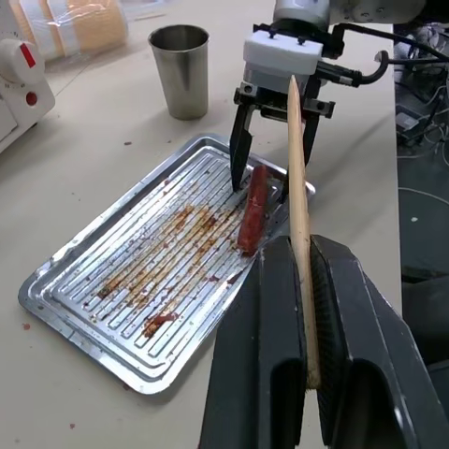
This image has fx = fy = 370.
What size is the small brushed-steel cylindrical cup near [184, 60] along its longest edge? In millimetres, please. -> Approximately 93 millimetres.
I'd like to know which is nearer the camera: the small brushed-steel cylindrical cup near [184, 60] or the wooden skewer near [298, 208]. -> Should be the wooden skewer.
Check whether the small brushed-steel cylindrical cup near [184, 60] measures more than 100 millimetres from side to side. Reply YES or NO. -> NO
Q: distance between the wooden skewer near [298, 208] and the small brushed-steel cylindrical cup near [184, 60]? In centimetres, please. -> About 30.9 centimetres.
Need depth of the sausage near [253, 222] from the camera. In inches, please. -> Its depth is about 11.7 inches.
